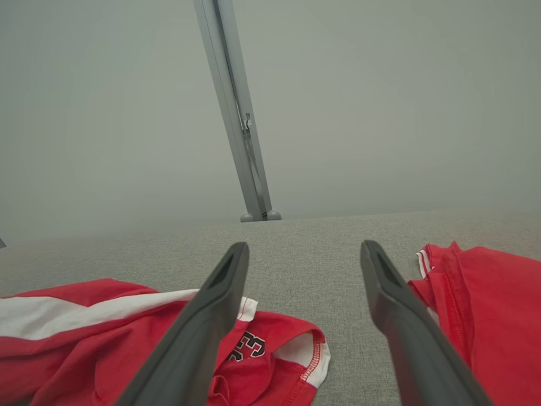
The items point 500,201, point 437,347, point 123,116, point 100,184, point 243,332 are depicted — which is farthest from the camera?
point 100,184

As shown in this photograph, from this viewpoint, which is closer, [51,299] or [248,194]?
[51,299]

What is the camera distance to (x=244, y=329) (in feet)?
0.761

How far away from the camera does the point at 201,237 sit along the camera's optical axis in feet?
1.546

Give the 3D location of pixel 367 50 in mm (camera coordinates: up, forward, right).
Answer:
(313, 574, 198)

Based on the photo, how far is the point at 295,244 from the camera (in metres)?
0.395

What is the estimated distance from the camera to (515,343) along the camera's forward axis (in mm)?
176

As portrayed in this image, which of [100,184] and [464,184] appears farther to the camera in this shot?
[100,184]

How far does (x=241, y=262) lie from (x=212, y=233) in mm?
396

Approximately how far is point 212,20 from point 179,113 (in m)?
0.217

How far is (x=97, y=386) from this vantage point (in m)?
0.210

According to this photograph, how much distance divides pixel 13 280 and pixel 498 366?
609 mm

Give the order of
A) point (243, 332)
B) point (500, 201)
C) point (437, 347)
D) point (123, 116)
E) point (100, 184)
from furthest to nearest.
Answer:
point (100, 184) > point (123, 116) > point (500, 201) > point (243, 332) > point (437, 347)

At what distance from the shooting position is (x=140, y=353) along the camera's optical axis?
8.23 inches

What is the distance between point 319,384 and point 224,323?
0.170 m

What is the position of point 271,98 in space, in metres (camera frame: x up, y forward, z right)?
(0.240, 0.667, 0.002)

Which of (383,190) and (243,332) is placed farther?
(383,190)

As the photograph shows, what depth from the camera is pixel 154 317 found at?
9.59 inches

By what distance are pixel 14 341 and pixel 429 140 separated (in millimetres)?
733

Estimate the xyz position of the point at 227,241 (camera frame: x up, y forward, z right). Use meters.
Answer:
(-0.059, 0.437, -0.066)

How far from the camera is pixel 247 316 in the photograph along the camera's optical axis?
0.789 ft

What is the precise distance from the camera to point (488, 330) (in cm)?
18.7

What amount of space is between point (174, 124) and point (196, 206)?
0.228 metres
